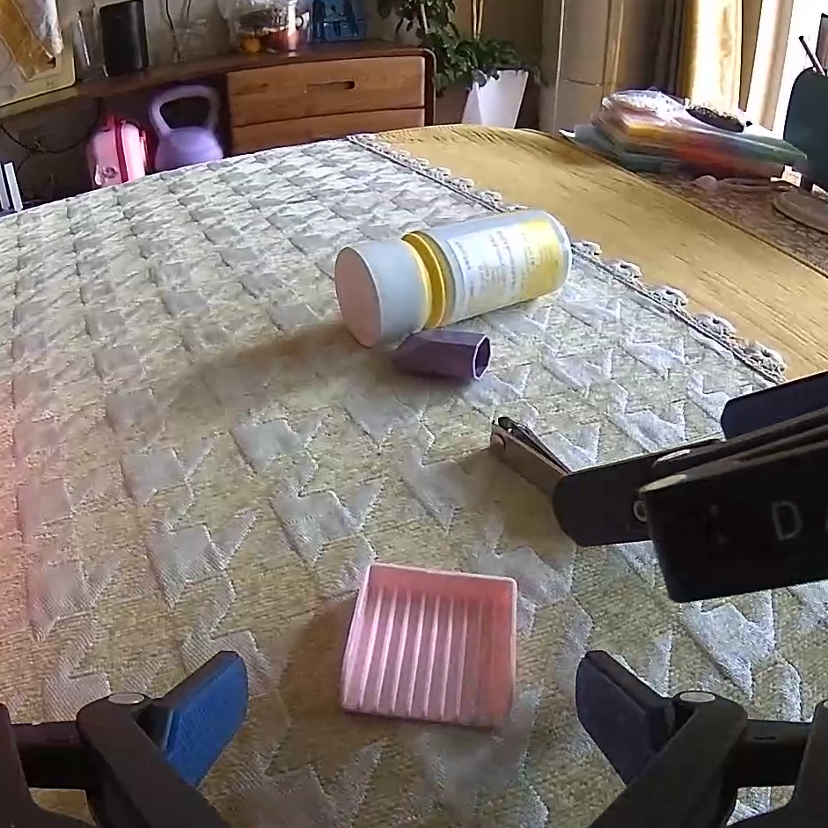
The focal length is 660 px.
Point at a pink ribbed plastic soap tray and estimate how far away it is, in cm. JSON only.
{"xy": [431, 655], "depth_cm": 16.8}
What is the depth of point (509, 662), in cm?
16.4
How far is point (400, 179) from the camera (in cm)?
46.6
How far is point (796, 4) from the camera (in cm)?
115.8
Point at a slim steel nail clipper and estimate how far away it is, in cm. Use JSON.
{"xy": [526, 450], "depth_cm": 21.8}
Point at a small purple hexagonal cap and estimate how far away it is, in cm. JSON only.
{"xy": [444, 356], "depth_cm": 25.7}
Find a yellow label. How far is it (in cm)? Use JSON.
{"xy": [463, 273], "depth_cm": 26.8}
